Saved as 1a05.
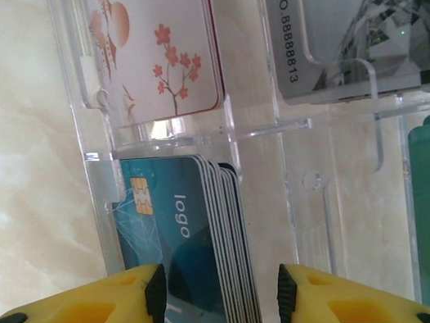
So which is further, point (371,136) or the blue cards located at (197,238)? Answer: point (371,136)
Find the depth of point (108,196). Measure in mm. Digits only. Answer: 117
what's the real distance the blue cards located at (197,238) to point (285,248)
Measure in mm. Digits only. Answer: 89
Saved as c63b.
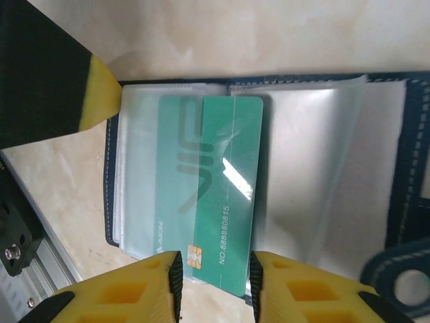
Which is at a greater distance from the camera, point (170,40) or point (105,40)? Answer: point (105,40)
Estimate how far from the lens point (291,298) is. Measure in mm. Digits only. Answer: 61
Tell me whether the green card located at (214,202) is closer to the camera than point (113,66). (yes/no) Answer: yes
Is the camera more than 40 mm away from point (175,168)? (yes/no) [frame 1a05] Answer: yes
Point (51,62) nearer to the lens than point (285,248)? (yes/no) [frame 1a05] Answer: yes
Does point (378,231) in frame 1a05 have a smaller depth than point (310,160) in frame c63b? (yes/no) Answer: no
